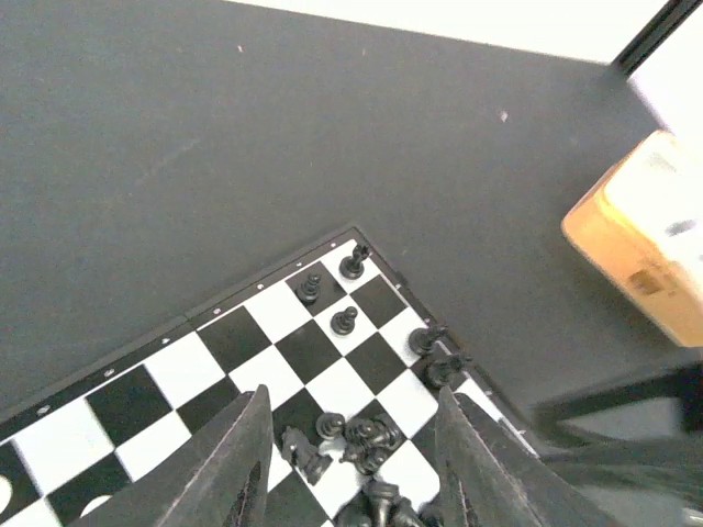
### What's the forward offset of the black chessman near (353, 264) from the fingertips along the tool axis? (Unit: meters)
0.194m

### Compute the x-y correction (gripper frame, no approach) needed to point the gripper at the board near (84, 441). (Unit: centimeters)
left by 13.2cm, down by 9.4cm

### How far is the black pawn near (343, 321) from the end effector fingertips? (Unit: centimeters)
17.7cm

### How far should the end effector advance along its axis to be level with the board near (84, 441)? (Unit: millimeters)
75mm

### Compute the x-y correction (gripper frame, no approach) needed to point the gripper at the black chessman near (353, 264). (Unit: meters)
left by 0.004m, down by 0.054m

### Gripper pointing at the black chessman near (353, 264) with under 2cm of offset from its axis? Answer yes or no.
no

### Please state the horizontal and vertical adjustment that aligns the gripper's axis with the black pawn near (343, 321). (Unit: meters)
left by 0.009m, down by 0.078m

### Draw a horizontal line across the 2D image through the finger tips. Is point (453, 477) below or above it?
below

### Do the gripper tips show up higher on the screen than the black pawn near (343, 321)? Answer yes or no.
no

